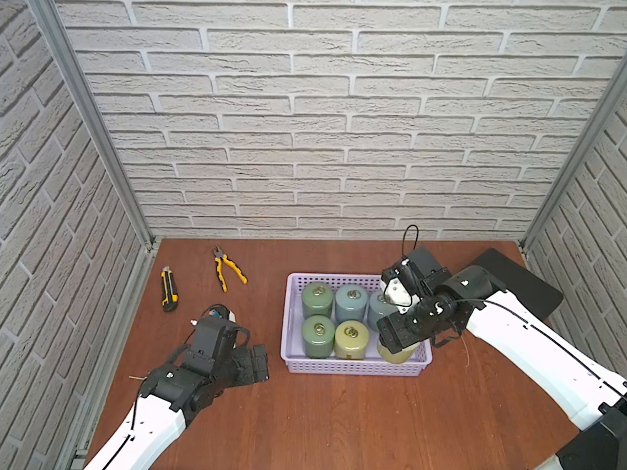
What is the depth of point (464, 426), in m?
0.880
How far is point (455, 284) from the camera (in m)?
0.555
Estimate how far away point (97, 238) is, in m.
0.998
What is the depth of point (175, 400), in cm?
52.7
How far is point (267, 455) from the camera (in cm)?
84.0
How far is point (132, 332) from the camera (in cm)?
102.3
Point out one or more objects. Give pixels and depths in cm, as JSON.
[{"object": "yellow black pliers", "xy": [220, 257], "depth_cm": 116.3}, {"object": "yellow black utility knife", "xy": [170, 300], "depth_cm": 106.8}]
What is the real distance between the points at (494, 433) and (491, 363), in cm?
17.1
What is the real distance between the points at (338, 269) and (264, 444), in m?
0.518
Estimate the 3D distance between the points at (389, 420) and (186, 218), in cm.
81.7
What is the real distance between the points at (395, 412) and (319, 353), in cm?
22.4
